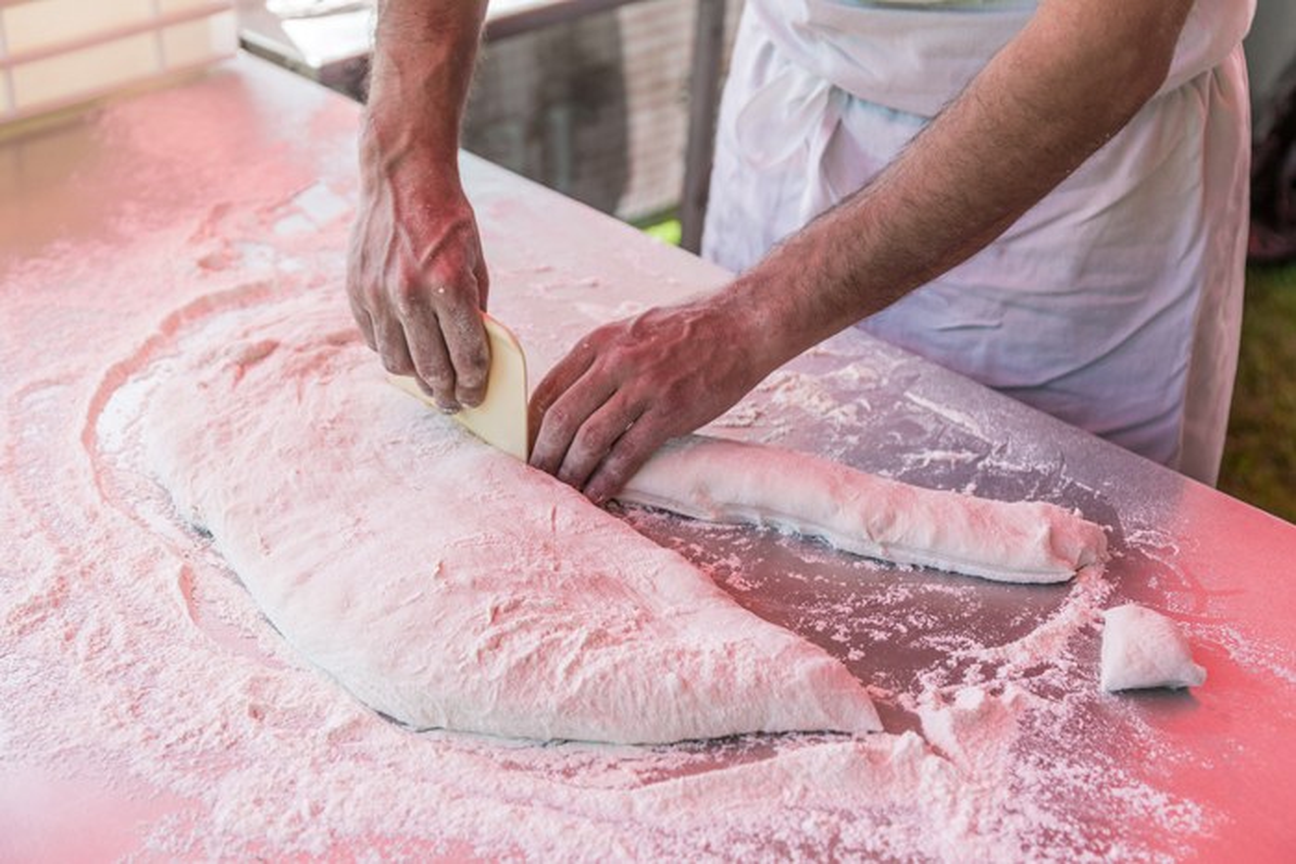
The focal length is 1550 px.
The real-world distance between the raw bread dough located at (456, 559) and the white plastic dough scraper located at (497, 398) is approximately 138 millimetres.
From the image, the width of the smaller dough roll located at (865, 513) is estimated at 51 millimetres.
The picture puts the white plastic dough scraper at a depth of 1036 millimetres.
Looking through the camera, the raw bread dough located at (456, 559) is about 942 millimetres away.
